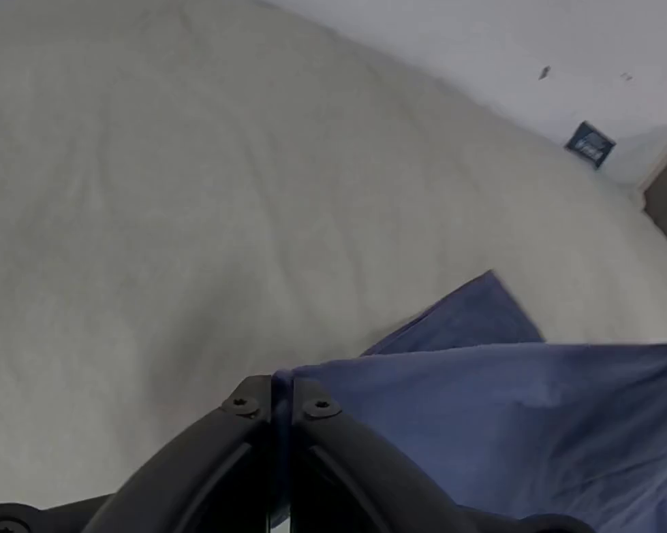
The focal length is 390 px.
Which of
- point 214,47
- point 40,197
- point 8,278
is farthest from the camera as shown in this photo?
point 214,47

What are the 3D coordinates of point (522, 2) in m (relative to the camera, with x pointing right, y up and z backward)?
(0.569, 0.721, -0.853)

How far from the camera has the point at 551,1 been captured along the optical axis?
83.0 cm

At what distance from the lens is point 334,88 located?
0.659m

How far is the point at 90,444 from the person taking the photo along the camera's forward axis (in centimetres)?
21.2

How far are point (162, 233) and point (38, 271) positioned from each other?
118 millimetres

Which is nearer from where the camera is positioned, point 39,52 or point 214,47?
point 39,52

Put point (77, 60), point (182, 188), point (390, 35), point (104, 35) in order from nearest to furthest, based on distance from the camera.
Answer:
1. point (182, 188)
2. point (77, 60)
3. point (104, 35)
4. point (390, 35)

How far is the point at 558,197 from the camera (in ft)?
2.560

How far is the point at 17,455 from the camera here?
18.2 cm

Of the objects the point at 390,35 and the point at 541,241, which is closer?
the point at 541,241

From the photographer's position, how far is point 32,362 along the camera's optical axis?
0.722 feet

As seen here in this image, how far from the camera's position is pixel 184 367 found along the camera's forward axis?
273 mm

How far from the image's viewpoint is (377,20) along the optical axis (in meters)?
0.966

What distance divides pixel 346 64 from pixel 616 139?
1.015 meters

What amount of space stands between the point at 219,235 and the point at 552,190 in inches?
29.75

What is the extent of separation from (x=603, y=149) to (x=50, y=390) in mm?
1537

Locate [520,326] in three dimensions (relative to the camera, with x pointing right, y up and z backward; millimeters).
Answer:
(235, -80, -455)

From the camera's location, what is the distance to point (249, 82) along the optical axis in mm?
557

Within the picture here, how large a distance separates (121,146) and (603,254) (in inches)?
34.23

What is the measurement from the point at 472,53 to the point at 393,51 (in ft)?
0.792

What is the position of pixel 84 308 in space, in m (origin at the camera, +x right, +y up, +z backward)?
(-0.192, -0.039, -0.261)

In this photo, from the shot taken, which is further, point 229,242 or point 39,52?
point 39,52
